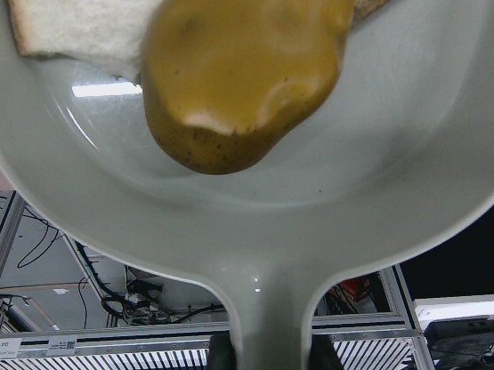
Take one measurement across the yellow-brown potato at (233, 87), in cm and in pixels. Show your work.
Real span ≈ 7.3 cm
Edges: (143, 87), (333, 87)
Span in the image = 333 - 143 = 190 px
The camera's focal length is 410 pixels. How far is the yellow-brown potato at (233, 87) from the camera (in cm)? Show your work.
Distance from the camera = focal length × real span / span in the image = 410 × 7.3 / 190 = 15.8 cm
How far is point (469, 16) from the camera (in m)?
0.18
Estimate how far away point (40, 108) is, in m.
0.18
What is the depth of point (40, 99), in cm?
18.3
